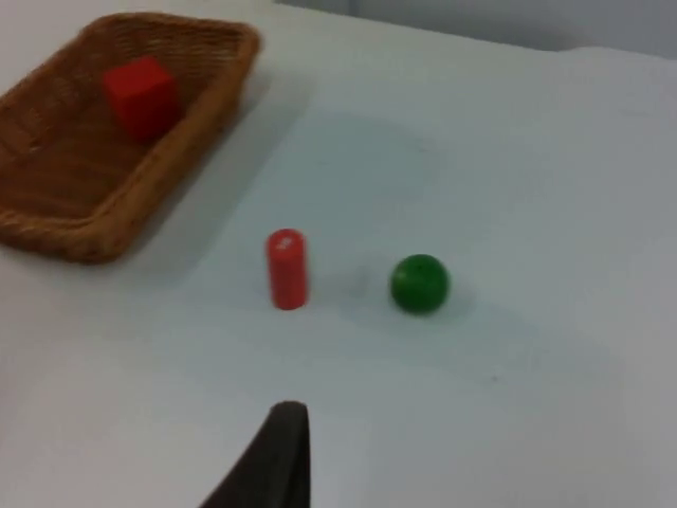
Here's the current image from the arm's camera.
1. Please determine how far apart the basket at (80, 185) and the red cube at (142, 92) are. Use a full sentence.
The 3D distance between the basket at (80, 185) and the red cube at (142, 92) comes to 0.096m.
2. check: width of the red cylinder < 0.06m? True or false?
True
3. Please identify which of the red cylinder and the basket is nearest the camera. Use a full sentence.
Measured from the camera, the closer of the red cylinder and the basket is the red cylinder.
